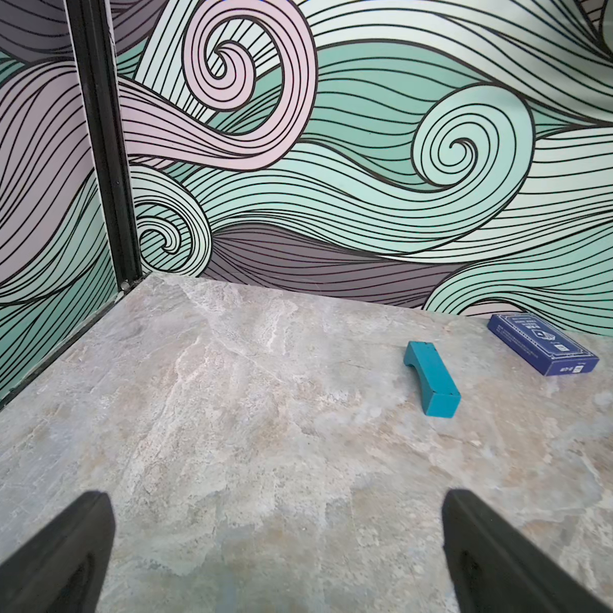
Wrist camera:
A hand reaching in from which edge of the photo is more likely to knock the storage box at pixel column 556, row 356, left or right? right
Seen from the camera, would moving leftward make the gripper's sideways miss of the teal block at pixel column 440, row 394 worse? yes
